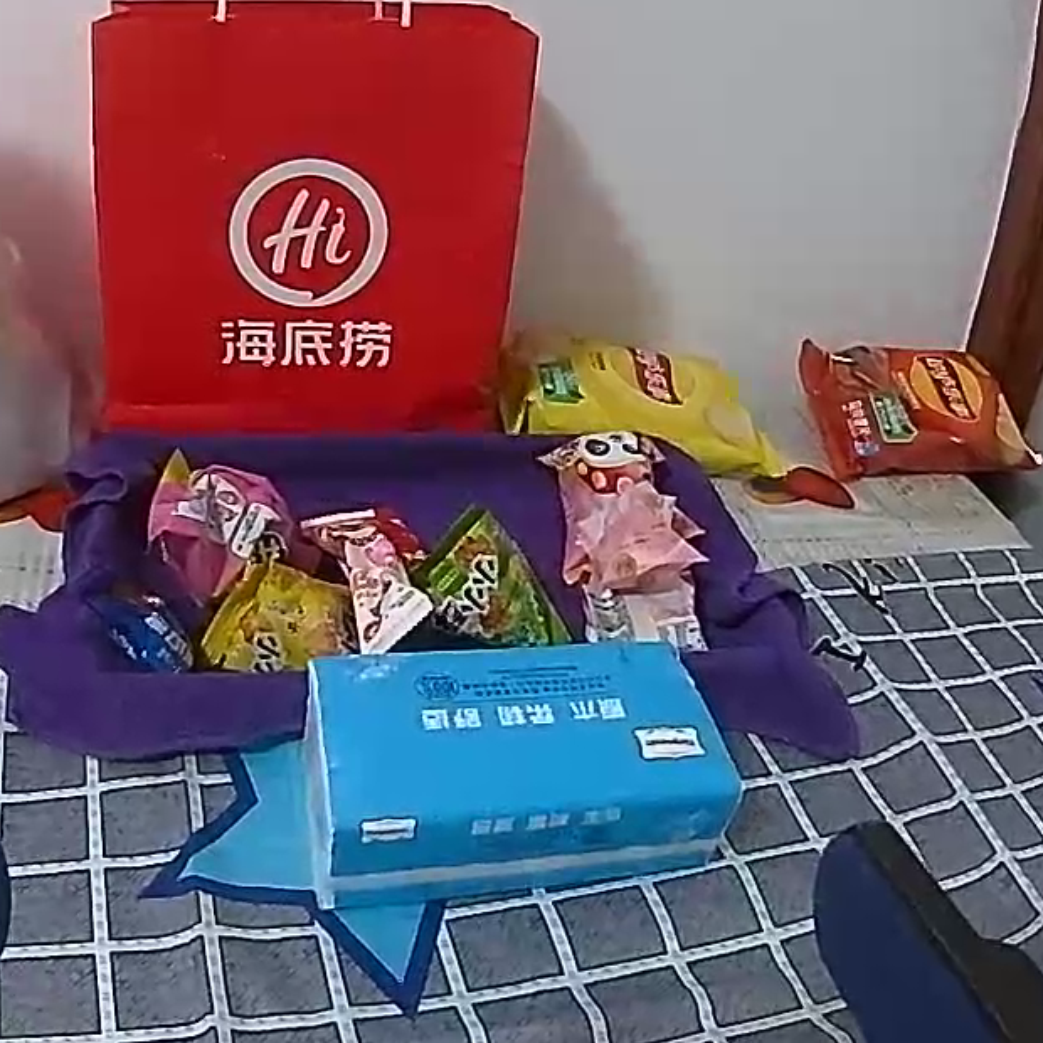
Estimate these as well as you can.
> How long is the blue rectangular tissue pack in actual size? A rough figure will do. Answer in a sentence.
It measures roughly 157 millimeters.
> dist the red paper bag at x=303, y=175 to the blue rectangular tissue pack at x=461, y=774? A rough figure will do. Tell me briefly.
323 millimeters
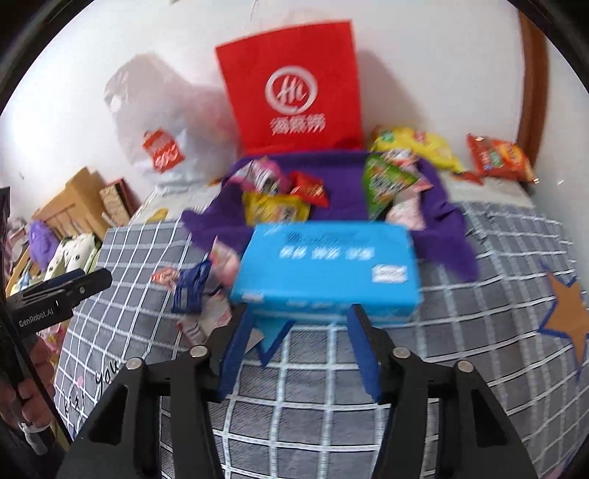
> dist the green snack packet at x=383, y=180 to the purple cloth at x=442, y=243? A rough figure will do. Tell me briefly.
101 millimeters
